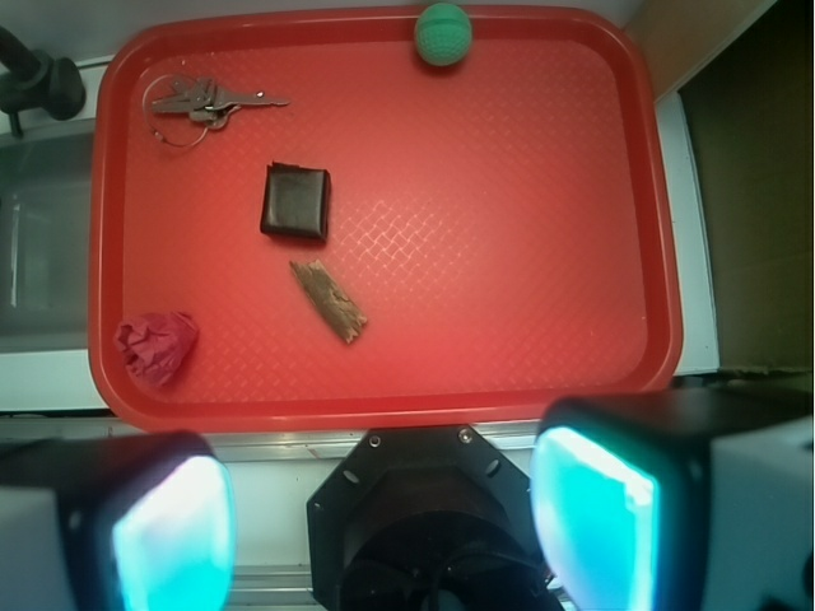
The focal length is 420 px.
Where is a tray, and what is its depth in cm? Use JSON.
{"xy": [511, 229], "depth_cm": 30.0}
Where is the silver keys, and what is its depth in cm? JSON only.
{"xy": [205, 99], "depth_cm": 29.5}
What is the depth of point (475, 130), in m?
0.31
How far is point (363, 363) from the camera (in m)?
0.29
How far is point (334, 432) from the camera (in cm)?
28.4
